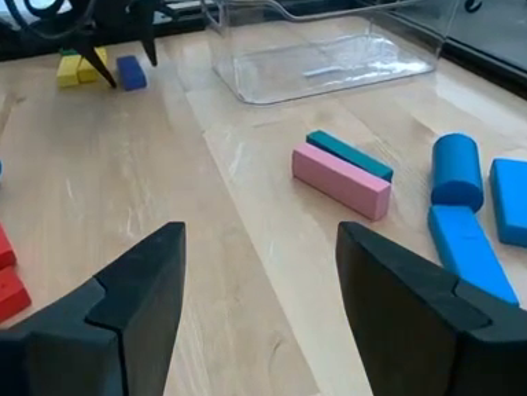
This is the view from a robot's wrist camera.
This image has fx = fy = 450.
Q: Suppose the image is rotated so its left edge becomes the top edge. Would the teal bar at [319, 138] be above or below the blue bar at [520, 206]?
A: above
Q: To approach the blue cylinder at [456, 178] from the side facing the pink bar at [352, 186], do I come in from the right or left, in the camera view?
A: left
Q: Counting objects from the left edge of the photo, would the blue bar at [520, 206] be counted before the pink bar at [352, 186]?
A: no
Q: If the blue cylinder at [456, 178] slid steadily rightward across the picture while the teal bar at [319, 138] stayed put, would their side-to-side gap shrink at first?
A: no
